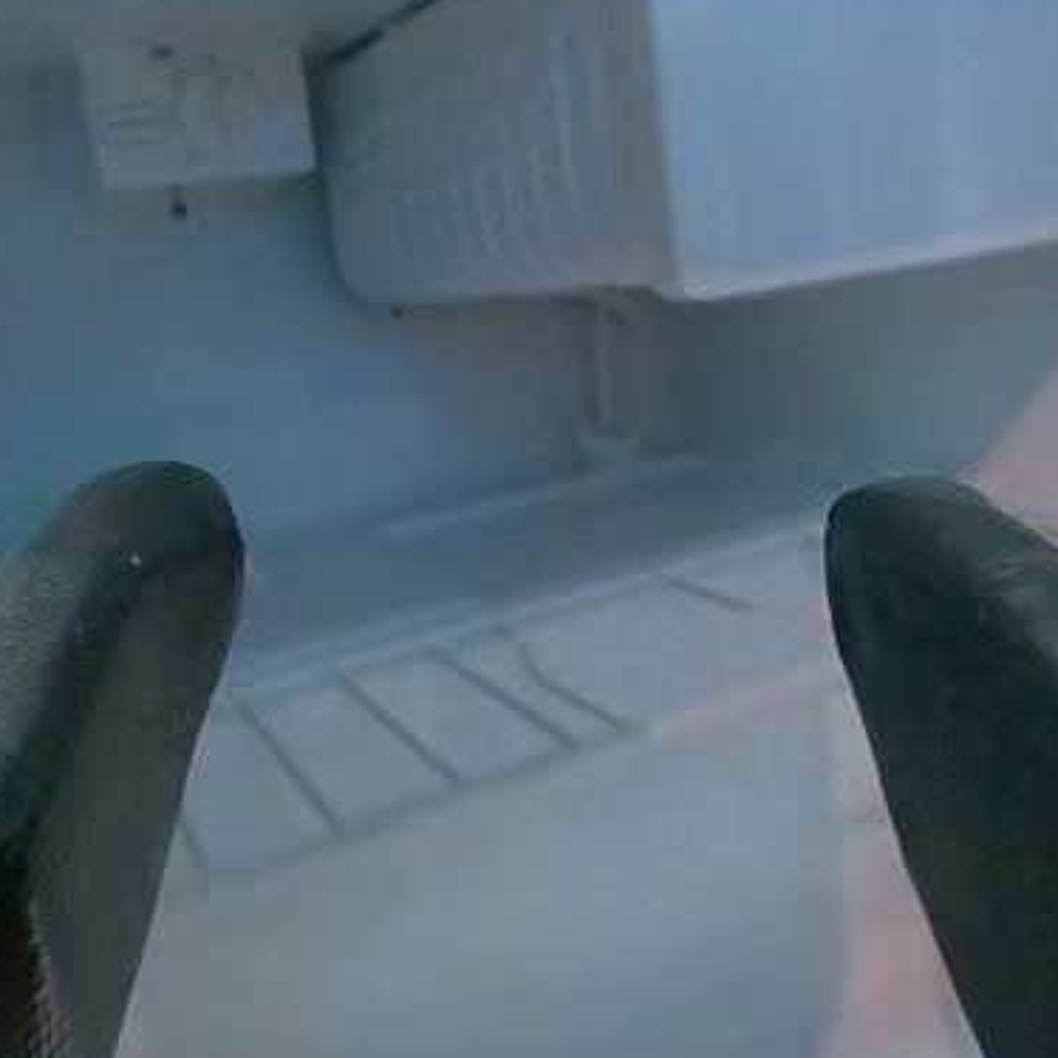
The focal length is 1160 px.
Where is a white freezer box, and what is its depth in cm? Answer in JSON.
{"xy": [776, 63], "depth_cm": 28.8}
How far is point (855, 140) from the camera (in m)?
0.302
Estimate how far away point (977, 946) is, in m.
0.076
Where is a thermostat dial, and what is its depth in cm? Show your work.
Position in the image: (196, 114)
Endpoints: (222, 60), (222, 154)
Size in pixels = 154 − 60 = 94 px
Physical size ≈ 3.4 cm
Depth = focal length × physical size ÷ size in pixels = 1160 × 3.4 ÷ 94 = 42.0 cm
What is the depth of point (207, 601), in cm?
9.2
